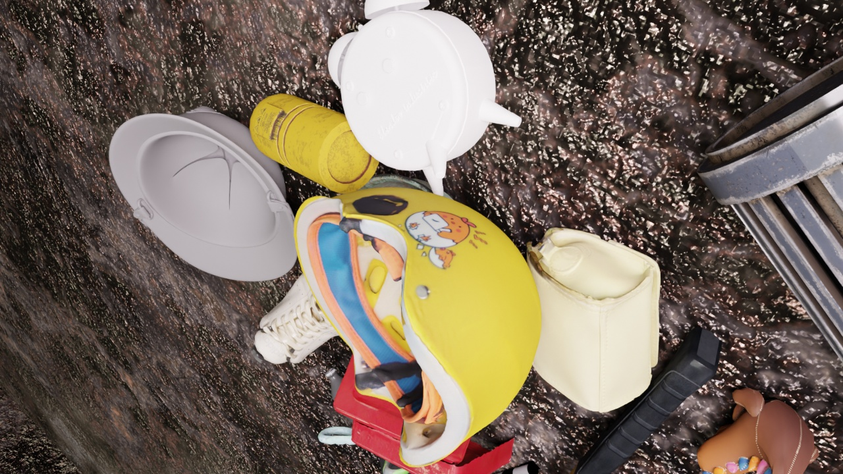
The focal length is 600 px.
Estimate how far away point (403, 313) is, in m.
0.432
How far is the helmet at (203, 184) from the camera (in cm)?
70.2
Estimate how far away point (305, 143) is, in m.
0.566
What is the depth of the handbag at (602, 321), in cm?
49.7
